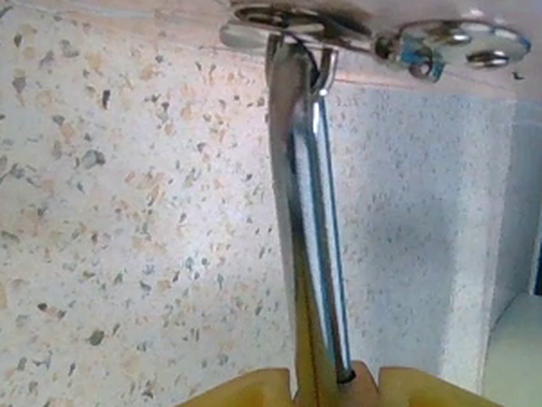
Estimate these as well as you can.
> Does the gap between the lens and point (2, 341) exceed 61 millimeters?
yes
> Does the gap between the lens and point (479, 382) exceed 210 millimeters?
yes
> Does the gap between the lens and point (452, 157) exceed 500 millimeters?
no
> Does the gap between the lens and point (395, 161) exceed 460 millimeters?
no
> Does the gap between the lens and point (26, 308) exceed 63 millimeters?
yes
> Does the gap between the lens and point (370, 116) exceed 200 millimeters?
yes
